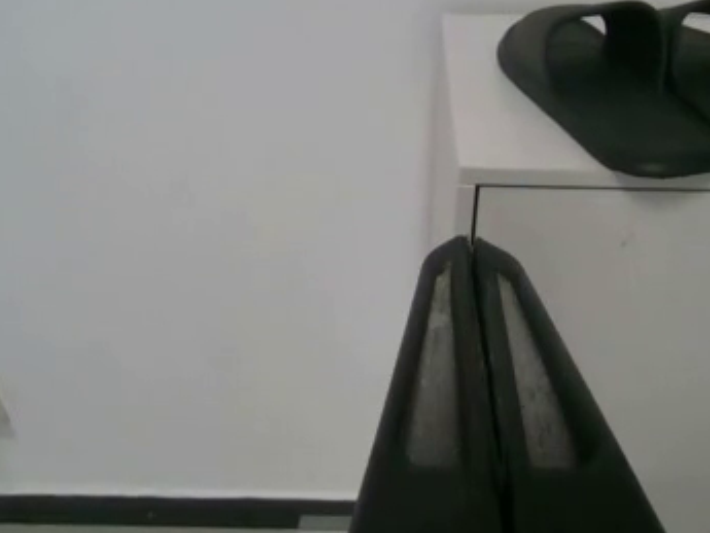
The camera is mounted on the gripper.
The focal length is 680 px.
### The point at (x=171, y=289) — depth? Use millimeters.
688

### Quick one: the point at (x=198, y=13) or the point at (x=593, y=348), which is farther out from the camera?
point at (x=198, y=13)

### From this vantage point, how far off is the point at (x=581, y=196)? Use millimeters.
307

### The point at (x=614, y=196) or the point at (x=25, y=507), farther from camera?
point at (x=25, y=507)

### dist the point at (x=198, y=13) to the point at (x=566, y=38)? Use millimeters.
288

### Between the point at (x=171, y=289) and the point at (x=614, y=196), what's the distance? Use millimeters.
490

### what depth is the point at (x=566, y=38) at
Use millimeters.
397

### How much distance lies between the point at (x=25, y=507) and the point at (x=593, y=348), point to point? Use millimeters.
824

